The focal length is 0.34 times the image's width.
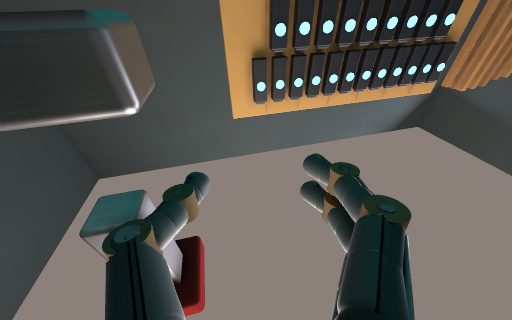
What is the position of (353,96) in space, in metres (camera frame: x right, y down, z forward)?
(0.630, -0.410, 1.220)

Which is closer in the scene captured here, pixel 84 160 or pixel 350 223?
pixel 350 223

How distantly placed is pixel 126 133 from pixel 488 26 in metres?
3.027

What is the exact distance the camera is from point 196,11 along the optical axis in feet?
5.363

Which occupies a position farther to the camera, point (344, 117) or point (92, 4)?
point (344, 117)

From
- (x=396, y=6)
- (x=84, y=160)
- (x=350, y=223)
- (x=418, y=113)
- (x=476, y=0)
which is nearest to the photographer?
(x=350, y=223)

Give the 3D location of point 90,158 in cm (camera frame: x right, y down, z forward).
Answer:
(-193.2, -1.8, 220.5)

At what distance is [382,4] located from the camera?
35.16 inches

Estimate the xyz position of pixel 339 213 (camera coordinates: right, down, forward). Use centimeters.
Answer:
(4.1, 2.7, 9.4)

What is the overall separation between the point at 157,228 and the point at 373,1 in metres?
1.252

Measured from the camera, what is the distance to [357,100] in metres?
1.246

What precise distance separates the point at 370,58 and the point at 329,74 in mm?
241

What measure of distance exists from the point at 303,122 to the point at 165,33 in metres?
1.811

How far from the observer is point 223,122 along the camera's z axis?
2309mm

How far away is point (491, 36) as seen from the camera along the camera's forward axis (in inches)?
44.41

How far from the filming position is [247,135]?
249.6 cm

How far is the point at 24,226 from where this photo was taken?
1.464m

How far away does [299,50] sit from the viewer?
945mm

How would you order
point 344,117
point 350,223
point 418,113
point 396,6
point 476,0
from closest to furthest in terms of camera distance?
point 350,223
point 396,6
point 476,0
point 344,117
point 418,113

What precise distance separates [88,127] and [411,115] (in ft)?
14.166

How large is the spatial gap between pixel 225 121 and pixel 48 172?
1738 millimetres

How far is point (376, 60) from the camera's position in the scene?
42.77 inches

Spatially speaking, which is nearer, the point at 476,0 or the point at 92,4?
the point at 476,0
